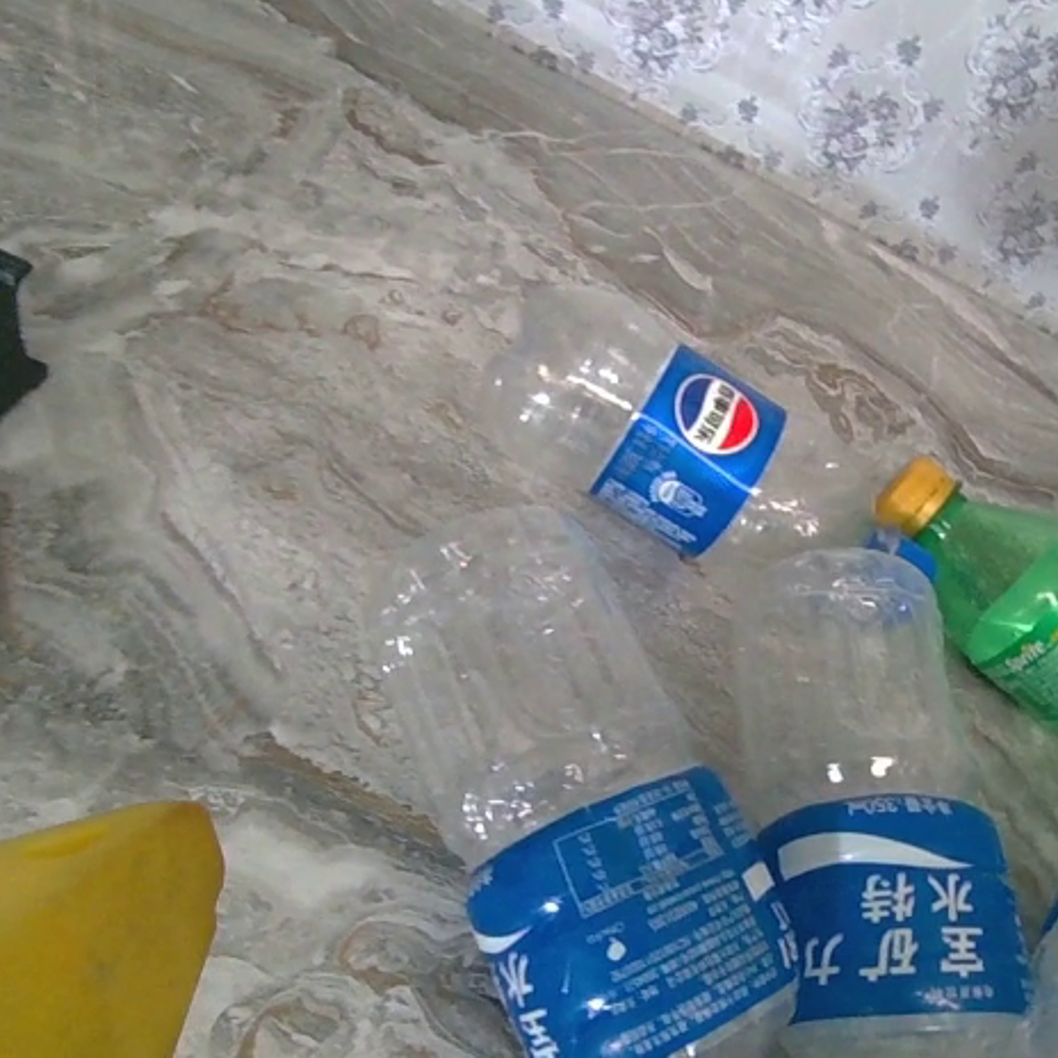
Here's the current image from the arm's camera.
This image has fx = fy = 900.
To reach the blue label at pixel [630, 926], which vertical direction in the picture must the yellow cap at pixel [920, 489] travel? down
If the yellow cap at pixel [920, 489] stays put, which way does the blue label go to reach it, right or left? right
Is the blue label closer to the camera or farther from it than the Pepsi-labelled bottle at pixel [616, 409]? closer
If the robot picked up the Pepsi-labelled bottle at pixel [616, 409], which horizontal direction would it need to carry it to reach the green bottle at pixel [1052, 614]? right
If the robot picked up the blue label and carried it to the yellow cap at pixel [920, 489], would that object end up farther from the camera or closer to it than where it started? farther
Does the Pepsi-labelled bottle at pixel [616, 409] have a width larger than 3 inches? no
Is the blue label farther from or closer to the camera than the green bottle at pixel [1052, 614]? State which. closer
